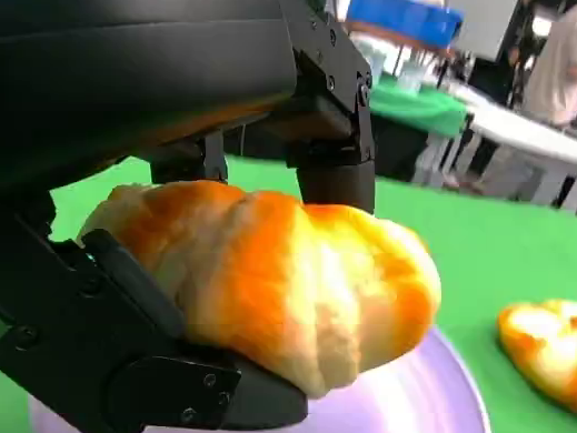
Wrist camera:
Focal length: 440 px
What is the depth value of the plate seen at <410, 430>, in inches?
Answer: about 7.9 inches
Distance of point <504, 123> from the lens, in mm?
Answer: about 1290 millimetres
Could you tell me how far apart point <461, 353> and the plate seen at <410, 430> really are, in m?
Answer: about 0.089 metres
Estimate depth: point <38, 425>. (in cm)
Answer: about 14.8 centimetres
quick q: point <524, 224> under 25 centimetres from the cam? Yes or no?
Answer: no
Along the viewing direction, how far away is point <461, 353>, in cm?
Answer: about 27.3 centimetres
